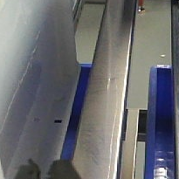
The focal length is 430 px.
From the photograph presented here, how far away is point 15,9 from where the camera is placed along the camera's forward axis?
0.271 m

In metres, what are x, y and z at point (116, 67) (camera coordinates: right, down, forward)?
(0.026, -0.021, 0.423)

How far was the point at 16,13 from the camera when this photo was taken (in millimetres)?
275

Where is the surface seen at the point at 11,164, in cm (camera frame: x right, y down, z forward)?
(-5.6, 5.4, 30.9)

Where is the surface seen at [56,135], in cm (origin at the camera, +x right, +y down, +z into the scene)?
(-3.1, 4.4, 40.6)

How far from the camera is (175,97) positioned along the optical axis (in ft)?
1.484

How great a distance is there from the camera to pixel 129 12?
51.9cm

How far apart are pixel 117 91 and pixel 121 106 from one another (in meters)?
0.021

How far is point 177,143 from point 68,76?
0.152 metres

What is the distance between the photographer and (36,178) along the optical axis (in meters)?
0.108

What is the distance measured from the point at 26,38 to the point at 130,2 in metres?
0.259

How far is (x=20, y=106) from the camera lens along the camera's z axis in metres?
0.320

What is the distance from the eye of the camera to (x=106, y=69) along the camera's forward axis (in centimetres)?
41.6

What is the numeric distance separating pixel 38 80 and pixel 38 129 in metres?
0.044

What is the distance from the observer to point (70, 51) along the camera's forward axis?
18.98 inches

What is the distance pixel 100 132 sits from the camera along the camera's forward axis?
1.127ft
